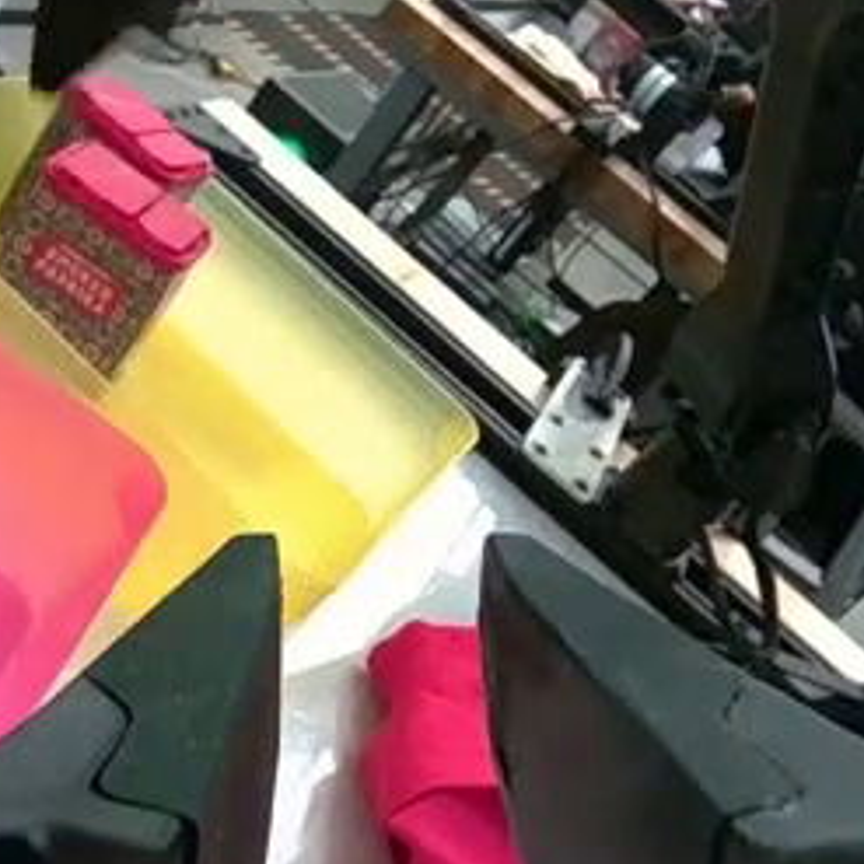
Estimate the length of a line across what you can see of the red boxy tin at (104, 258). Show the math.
Real size ~ 7.0 cm
Edges: (21, 196), (164, 303)
Apparent size = sqrt((164 - 21)**2 + (303 - 196)**2) = 179 px
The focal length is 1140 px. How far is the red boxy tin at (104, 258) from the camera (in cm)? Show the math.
Distance from the camera = focal length * real size / apparent size = 1140 * 7.0 / 179 = 44.6 cm
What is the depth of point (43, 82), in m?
0.386
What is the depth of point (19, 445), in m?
0.358
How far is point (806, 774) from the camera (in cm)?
6.2
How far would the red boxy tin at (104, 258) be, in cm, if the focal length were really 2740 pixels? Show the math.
Distance from the camera = focal length * real size / apparent size = 2740 * 7.0 / 179 = 107.2 cm
